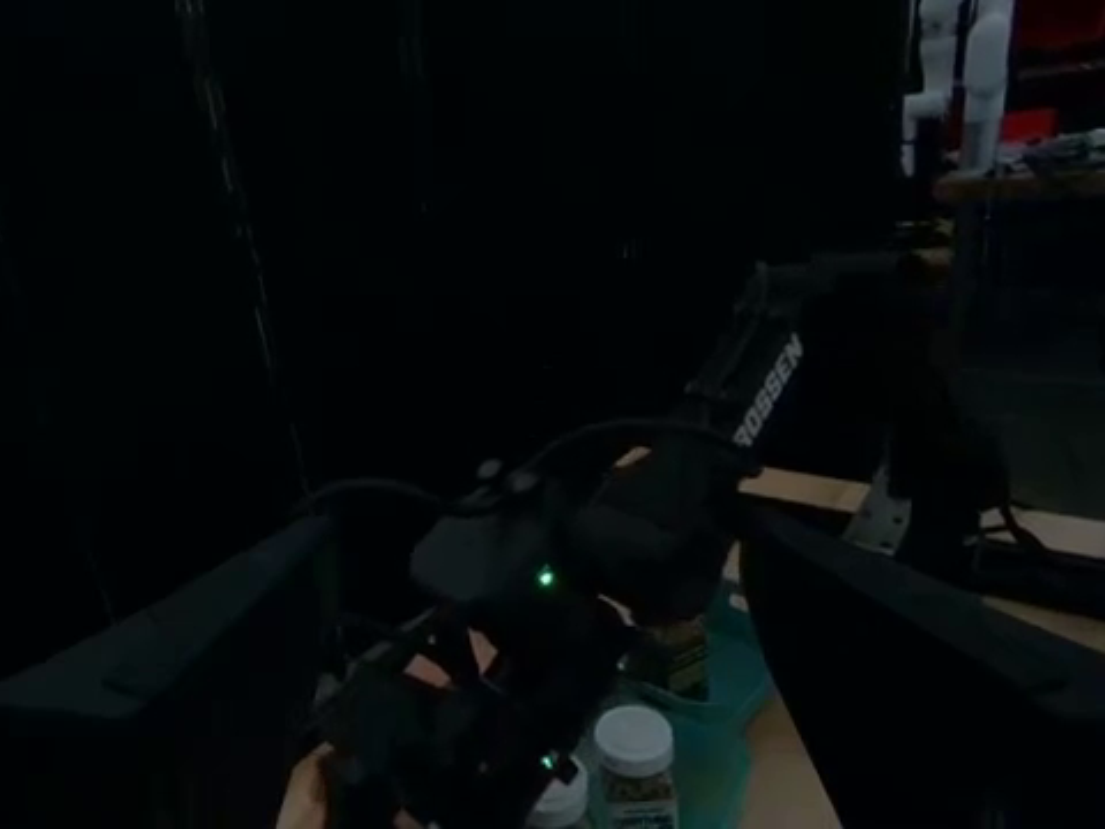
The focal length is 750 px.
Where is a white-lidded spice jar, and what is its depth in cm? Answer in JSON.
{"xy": [631, 733], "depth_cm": 43.5}
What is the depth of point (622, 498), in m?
0.39
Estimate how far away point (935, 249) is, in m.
2.44
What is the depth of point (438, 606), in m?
0.34
